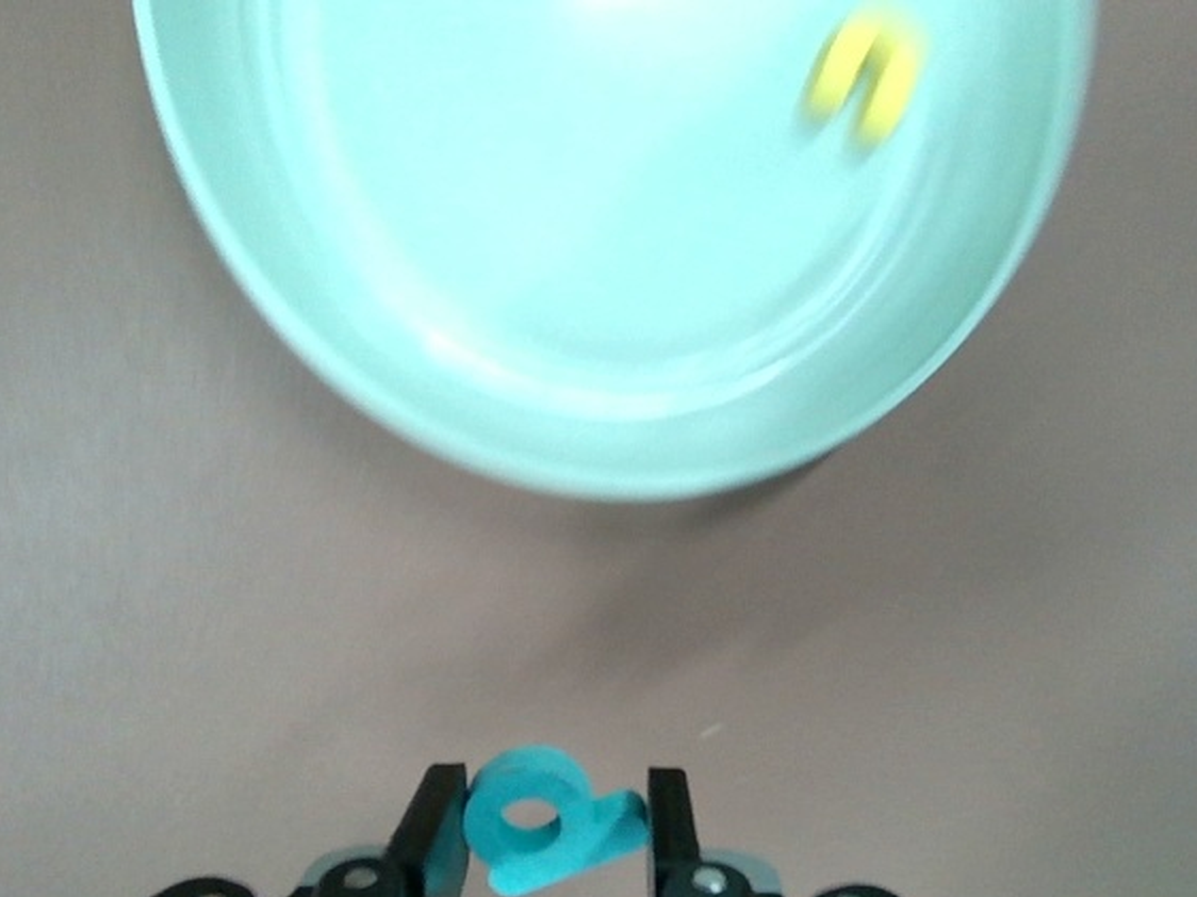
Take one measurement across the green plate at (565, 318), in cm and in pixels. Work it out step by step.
Physical span ≈ 17.7 cm
Edge pixels: (218, 250), (1025, 250)
Apparent span = 1025 - 218 = 807 px
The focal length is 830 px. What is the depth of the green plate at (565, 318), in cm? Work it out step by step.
Depth = focal length · physical span / apparent span = 830 · 17.7 / 807 = 18.2 cm
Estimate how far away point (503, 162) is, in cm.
19.0
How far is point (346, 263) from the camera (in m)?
0.18
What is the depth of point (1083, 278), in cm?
22.0
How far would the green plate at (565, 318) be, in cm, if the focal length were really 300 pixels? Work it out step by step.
Depth = focal length · physical span / apparent span = 300 · 17.7 / 807 = 6.6 cm
